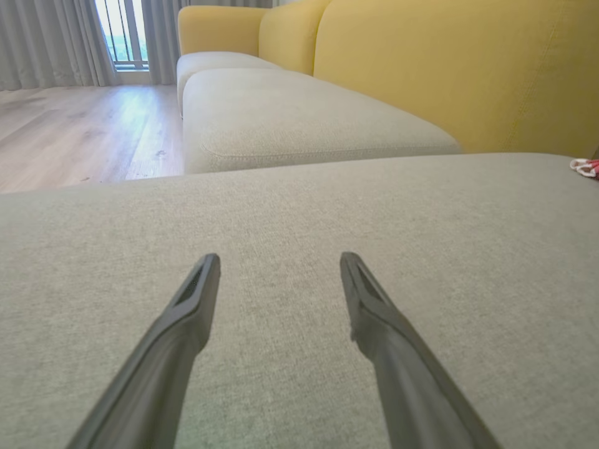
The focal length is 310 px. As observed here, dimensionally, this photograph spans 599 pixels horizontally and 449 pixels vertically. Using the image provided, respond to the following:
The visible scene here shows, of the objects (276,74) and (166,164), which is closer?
(276,74)

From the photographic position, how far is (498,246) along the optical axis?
0.220m

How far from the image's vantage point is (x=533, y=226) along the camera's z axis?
251 millimetres

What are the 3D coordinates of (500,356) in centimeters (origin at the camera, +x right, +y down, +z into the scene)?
(9.5, 6.2, 14.5)

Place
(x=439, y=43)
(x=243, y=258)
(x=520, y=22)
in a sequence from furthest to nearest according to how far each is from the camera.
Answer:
(x=439, y=43), (x=520, y=22), (x=243, y=258)

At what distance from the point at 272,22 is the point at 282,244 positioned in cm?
225.9

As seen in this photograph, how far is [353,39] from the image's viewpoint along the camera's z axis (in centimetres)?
113.8

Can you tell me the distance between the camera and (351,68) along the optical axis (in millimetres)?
1163

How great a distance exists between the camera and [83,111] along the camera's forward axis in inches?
80.26

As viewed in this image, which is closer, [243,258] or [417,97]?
[243,258]

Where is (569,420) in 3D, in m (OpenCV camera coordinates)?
(0.112, 0.081, 0.123)

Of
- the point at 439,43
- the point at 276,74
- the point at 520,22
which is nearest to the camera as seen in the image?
the point at 520,22

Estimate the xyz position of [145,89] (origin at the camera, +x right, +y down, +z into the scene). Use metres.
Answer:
(-1.483, -1.303, 2.858)

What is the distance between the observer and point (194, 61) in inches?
68.11

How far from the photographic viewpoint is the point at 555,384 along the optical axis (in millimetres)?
135

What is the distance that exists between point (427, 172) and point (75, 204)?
1.153ft

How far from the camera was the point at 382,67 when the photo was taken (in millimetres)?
981

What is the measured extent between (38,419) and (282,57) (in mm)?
2050

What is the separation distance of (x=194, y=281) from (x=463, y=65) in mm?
811

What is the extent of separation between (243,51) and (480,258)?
2.690 m

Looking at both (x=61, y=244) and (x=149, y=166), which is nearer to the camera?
(x=61, y=244)

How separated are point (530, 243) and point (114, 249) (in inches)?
11.41

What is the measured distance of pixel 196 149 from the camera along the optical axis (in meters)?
0.555
